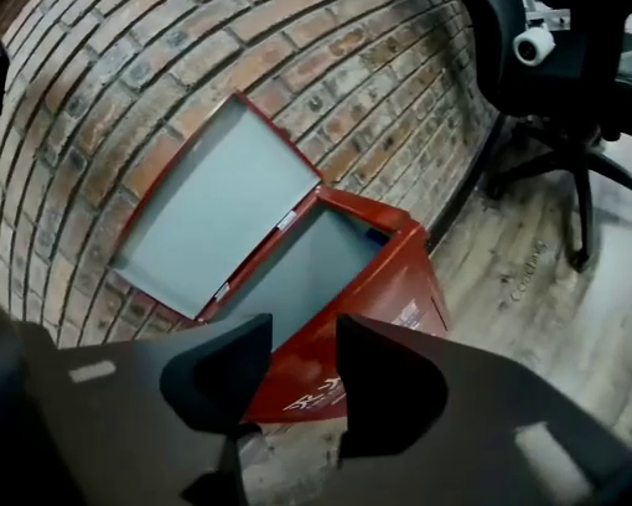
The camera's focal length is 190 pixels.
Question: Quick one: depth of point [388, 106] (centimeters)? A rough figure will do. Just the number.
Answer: 33

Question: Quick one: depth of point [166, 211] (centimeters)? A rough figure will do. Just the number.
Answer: 25

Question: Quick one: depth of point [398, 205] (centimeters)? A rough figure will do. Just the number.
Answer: 48

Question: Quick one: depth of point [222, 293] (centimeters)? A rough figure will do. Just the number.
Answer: 31

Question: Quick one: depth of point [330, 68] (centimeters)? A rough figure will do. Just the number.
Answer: 25

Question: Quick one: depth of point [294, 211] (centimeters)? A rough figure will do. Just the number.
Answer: 30

